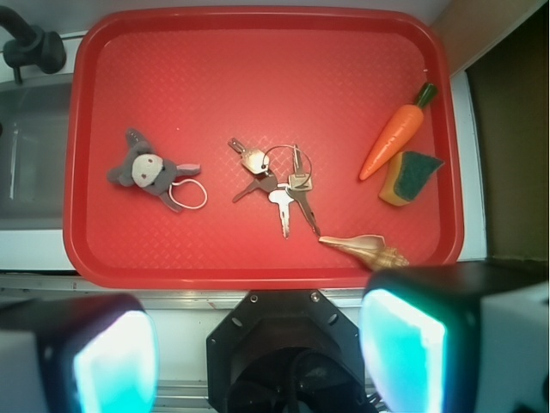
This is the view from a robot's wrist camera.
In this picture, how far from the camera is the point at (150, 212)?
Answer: Roughly 28.5 cm.
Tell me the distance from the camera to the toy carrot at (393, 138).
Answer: Roughly 28.5 cm.
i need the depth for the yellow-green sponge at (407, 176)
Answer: Roughly 28.1 cm.
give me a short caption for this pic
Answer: Assorted small items spread out on a red tray beside a sink, seen from above a gripper.
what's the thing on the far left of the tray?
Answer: It's a small grey plush animal with a loop attached.
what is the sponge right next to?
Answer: The sponge is right next to the orange carrot.
